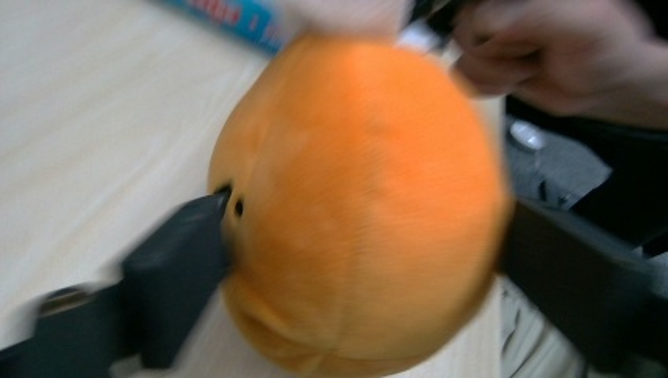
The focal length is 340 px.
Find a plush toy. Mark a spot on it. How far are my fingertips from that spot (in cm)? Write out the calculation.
Where the fingertips would meet: pixel (365, 208), depth ≈ 11.2 cm
Plush toy: pixel (355, 161), depth ≈ 7.2 cm
Ahead = object depth - fingertip depth = 7.2 - 11.2 = -4.0 cm
Right of the fingertips ≈ -0.6 cm
Down from the fingertips ≈ -1.2 cm
Distance = √(ahead² + right² + down²) = √((-4.0)² + (-0.6)² + (-1.2)²) = 4.2 cm
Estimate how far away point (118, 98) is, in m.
0.229
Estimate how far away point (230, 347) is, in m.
0.148
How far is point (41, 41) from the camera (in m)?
0.248
